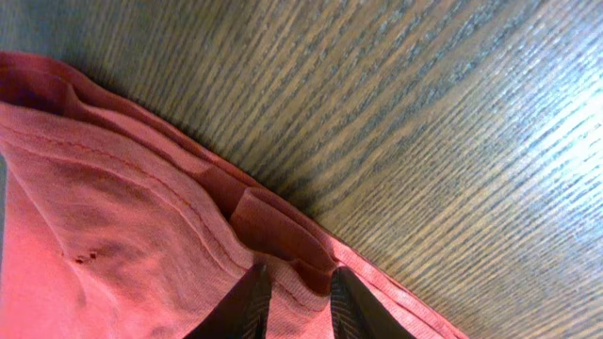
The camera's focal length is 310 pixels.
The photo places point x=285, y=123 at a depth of 9.5cm.
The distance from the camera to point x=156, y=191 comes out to 11.1cm.
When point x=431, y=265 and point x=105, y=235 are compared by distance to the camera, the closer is point x=431, y=265.
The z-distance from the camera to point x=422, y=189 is 9.1cm.
